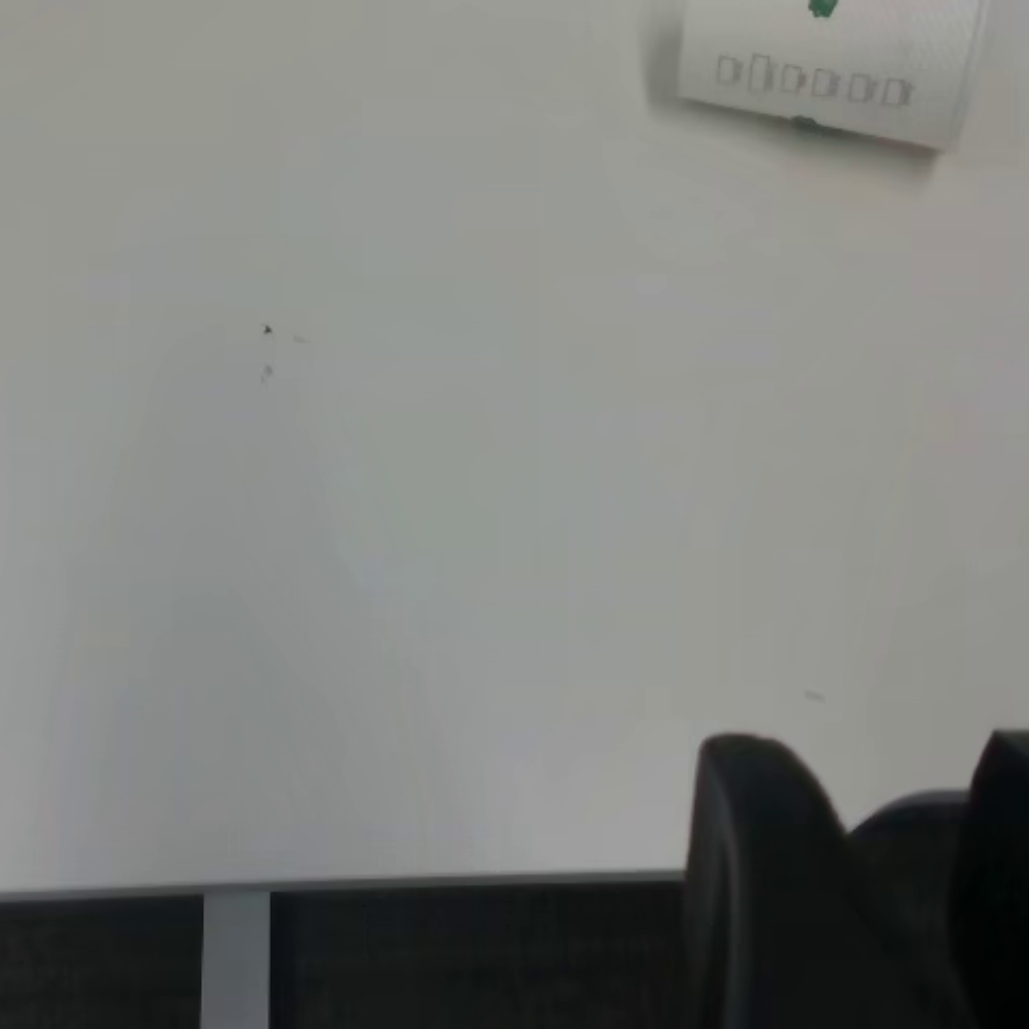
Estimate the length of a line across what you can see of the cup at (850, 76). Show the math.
Actual size ≈ 12.0 cm
Endpoints: (678, 76), (970, 76)
Apparent size = 970 - 678 = 292 px
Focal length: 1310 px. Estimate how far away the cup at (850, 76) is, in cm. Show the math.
Distance from the camera = focal length * actual size / apparent size = 1310 * 12.0 / 292 = 53.8 cm
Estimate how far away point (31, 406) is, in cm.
55.6
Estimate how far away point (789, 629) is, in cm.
50.3
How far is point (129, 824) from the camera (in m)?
0.480
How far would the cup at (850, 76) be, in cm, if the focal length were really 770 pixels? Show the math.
Distance from the camera = focal length * actual size / apparent size = 770 * 12.0 / 292 = 31.6 cm
